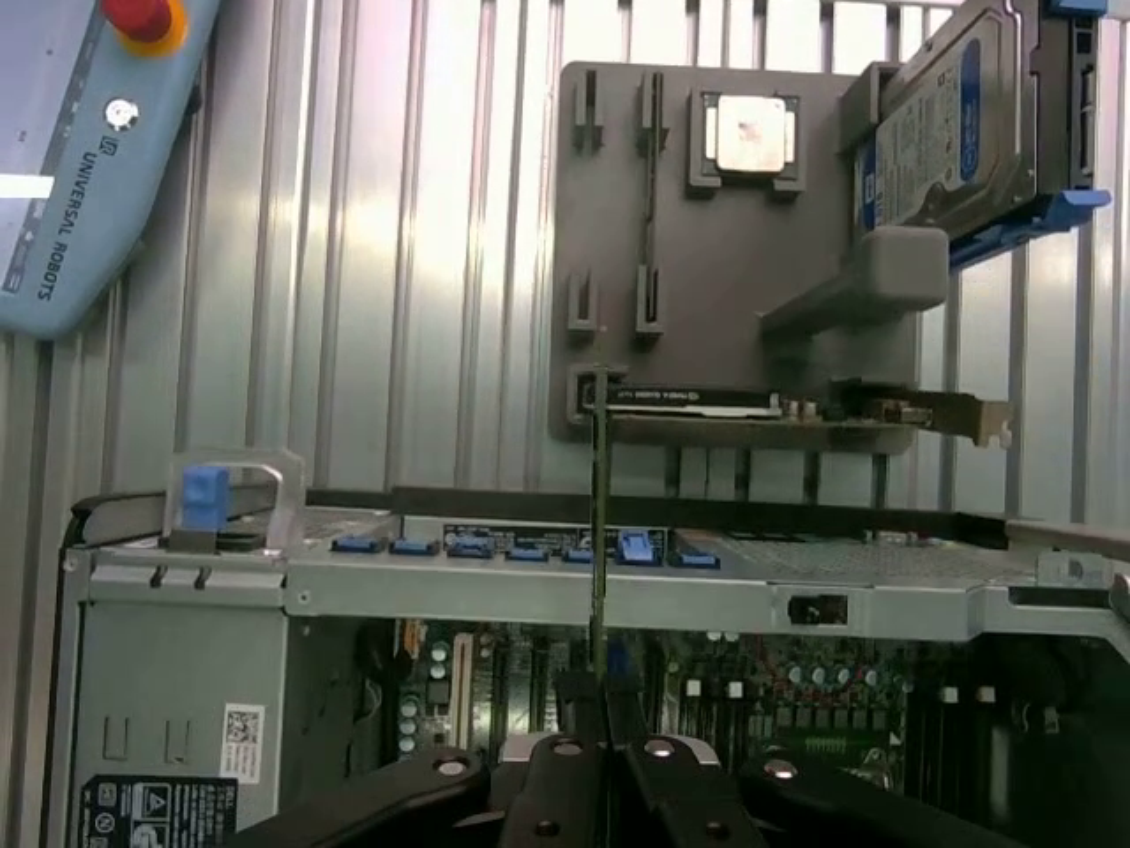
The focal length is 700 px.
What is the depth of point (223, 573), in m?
0.224
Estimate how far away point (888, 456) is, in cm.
40.0
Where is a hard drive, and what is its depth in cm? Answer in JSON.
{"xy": [982, 140], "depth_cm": 27.5}
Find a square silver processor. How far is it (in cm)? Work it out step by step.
Pixel: (751, 124)
Opposite edges: (752, 96), (752, 174)
Size in pixels = 174 − 96 = 78 px
Physical size ≈ 4.4 cm
Distance from the camera = focal length × physical size ÷ size in pixels = 700 × 4.4 ÷ 78 = 39.5 cm
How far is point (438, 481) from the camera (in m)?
0.390
